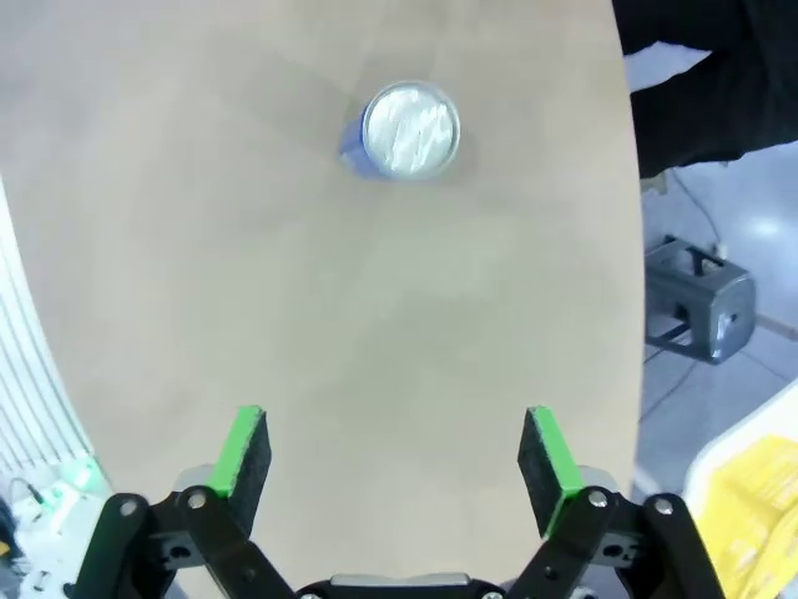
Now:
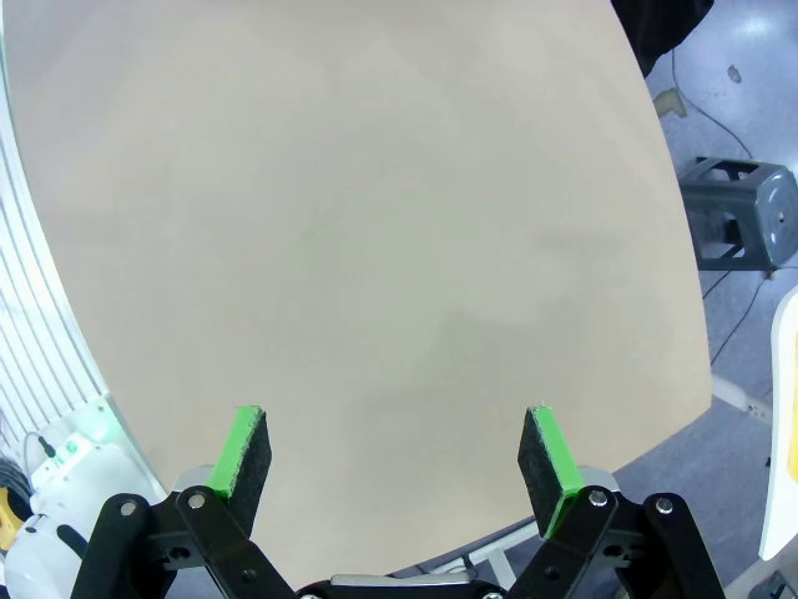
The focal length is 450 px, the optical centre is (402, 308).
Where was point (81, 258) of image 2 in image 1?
[91, 382]
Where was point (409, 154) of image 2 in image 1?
[414, 343]
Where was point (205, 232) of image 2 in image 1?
[217, 386]
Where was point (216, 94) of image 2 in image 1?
[237, 256]
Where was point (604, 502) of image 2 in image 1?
on the gripper
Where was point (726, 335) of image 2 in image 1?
[657, 399]
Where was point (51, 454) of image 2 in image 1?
[39, 500]
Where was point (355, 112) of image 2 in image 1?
[373, 300]
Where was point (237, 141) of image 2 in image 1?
[255, 310]
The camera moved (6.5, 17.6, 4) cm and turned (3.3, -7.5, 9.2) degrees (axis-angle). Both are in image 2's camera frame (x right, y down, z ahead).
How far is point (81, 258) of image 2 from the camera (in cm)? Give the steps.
Match in image 1: (91, 382)
Lens distortion: too large to triangulate
Depth ≈ 33.4 cm
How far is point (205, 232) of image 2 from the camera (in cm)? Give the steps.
Match in image 1: (217, 386)
Lens distortion: too large to triangulate
Depth ≈ 34.7 cm
